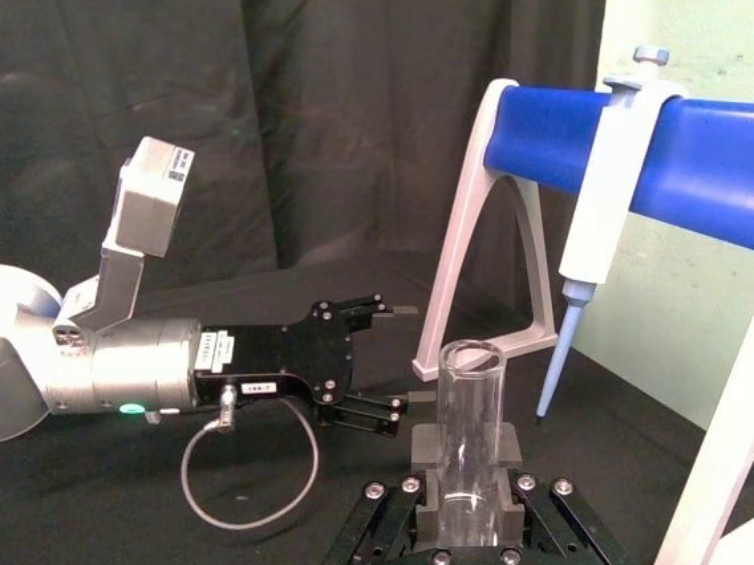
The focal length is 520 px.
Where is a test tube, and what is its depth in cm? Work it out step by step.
Position in the image: (470, 385)
Edge pixels: (439, 443), (499, 444)
Size in pixels = sqrt((499 - 439)**2 + (444 - 443)**2) = 60 px
Physical size ~ 1.6 cm
Depth = focal length * physical size / size in pixels = 520 * 1.6 / 60 = 13.9 cm
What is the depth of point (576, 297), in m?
0.33
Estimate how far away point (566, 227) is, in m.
0.83
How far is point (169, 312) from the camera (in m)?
0.65
